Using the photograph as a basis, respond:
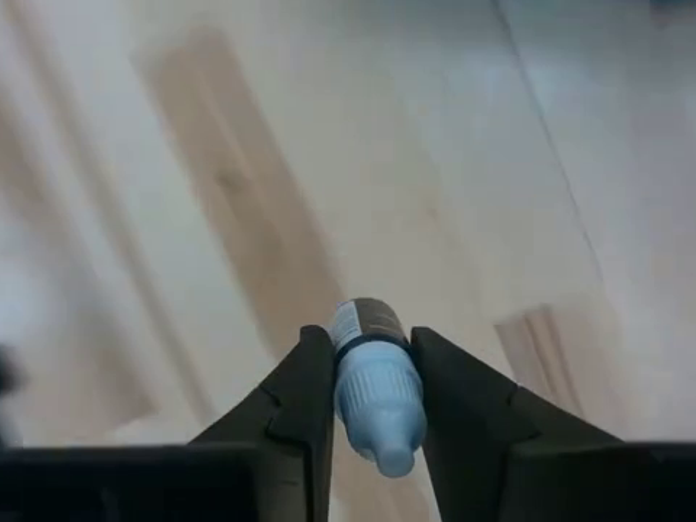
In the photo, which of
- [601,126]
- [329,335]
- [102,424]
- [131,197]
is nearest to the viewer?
[329,335]

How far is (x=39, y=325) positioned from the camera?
210 mm

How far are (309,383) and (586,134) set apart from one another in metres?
0.150

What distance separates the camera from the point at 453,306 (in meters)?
0.190

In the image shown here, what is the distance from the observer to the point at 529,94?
6.80 inches

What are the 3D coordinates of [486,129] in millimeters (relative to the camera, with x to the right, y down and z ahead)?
(51, -49, 177)

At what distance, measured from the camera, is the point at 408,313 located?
19.2 cm

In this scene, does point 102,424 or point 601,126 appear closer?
point 601,126

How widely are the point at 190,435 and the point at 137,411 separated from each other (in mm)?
28

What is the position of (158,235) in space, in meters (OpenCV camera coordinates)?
(-0.081, -0.011, 0.197)

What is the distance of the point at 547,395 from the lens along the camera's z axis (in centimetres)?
19.3

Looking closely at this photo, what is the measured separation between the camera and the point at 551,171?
177mm

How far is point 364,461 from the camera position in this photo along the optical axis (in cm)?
20.7

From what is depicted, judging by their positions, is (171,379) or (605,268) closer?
(605,268)

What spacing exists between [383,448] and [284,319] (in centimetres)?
12.5

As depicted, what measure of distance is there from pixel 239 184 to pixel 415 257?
76 millimetres

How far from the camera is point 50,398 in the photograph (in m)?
0.217

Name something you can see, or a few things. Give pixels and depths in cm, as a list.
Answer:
- pale blue cap [374, 384]: 8.1 cm
